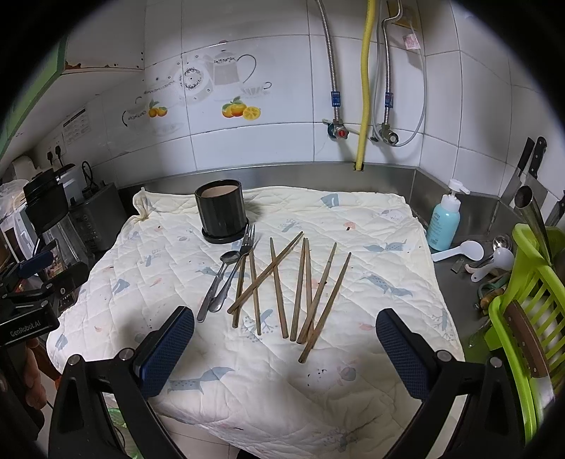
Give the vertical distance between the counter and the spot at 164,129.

25.7 cm

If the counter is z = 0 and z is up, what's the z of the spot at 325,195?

3.1 cm

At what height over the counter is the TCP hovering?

16.0 cm

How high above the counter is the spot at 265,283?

0.0 cm

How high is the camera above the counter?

26.6 cm

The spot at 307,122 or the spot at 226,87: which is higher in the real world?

the spot at 226,87

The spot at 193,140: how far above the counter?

20.3 cm

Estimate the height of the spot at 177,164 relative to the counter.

14.0 cm

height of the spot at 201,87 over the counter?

35.0 cm

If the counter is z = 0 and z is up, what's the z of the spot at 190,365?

0.0 cm

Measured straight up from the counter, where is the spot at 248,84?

33.1 cm

